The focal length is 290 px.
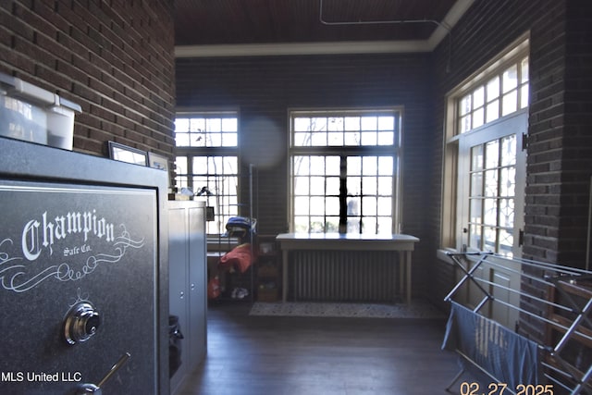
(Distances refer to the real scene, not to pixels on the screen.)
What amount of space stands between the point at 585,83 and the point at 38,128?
325cm

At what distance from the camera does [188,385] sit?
7.47ft

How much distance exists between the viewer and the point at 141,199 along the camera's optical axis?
86 centimetres

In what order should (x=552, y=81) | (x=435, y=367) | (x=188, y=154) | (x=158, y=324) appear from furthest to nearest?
(x=188, y=154), (x=435, y=367), (x=552, y=81), (x=158, y=324)

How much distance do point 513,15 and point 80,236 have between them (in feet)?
11.4

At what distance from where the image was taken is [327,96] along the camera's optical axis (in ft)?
14.0

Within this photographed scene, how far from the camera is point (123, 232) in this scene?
2.61 feet

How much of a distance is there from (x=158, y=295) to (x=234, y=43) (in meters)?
4.12

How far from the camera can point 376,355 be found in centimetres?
268

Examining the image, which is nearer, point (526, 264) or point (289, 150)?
point (526, 264)

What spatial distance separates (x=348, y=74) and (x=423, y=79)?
1.08m

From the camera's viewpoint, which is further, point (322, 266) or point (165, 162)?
point (322, 266)

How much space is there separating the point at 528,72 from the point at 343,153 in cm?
238

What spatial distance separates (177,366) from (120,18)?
255 cm

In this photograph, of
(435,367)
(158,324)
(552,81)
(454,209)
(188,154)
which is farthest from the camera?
(188,154)

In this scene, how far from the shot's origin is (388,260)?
4.11 m

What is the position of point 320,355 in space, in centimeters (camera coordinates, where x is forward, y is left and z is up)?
(268, -23, -146)

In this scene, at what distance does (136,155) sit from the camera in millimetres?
2246

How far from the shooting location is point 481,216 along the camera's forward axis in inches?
127

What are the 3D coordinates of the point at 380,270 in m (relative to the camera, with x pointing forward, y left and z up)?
(4.10, -1.19, -1.03)

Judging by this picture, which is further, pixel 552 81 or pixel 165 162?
pixel 165 162

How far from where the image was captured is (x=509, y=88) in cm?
277

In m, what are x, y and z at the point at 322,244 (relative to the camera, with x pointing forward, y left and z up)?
(3.90, -0.35, -0.63)
